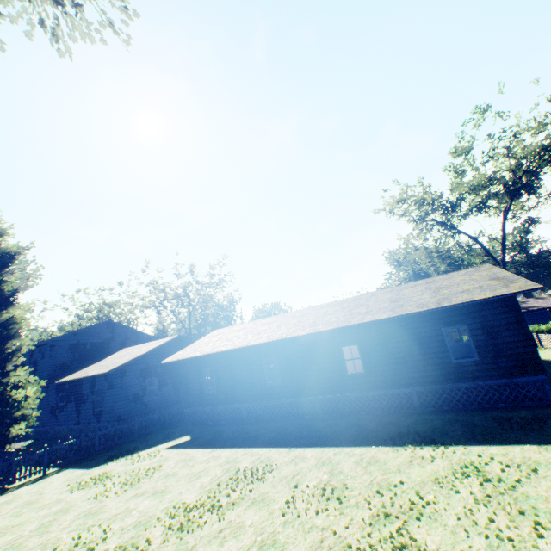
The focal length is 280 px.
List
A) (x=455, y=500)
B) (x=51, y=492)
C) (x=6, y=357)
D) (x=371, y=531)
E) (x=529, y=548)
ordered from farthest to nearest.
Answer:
(x=6, y=357)
(x=51, y=492)
(x=455, y=500)
(x=371, y=531)
(x=529, y=548)

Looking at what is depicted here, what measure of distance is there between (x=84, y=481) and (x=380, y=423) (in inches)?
507

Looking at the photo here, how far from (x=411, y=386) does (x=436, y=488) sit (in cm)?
712

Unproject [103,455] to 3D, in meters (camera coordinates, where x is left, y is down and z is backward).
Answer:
(9.44, 9.92, -15.15)

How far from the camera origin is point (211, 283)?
157 ft

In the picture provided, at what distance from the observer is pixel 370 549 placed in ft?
16.6

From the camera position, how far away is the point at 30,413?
656 inches

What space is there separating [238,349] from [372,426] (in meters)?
9.24

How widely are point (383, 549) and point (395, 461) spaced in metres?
3.82

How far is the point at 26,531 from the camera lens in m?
8.15

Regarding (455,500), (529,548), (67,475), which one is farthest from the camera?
(67,475)

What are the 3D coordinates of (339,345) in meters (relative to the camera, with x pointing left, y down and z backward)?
(-3.54, 3.87, -15.19)

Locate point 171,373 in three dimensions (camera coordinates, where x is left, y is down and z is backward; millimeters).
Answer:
(8837, 8324, -23469)

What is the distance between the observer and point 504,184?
88.7ft

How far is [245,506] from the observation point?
7.39 meters

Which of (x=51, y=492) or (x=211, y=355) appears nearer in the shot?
(x=51, y=492)

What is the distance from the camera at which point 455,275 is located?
16.5 metres

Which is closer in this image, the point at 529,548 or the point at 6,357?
the point at 529,548

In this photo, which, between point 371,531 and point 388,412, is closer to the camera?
point 371,531

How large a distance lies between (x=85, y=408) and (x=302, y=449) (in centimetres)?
1882

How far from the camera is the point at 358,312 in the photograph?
50.7 ft

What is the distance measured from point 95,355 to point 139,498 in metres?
23.5

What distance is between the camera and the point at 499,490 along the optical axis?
20.3 feet
